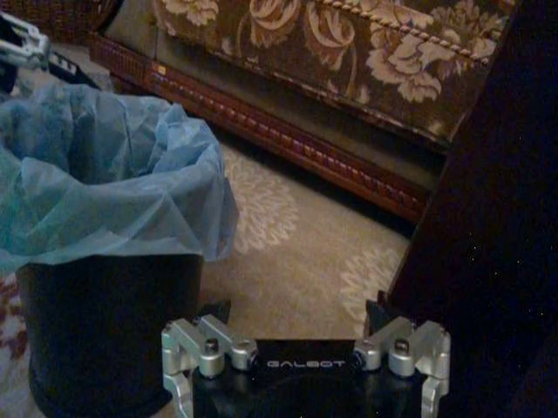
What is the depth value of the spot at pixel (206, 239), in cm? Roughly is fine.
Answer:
34 cm
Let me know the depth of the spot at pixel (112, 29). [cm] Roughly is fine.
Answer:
98 cm
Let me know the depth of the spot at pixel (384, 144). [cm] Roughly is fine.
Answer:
83 cm
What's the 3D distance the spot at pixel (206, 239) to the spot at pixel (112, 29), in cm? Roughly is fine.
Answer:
96 cm
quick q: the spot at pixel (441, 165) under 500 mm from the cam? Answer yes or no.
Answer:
No
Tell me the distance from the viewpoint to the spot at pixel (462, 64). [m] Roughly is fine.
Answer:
0.66 m
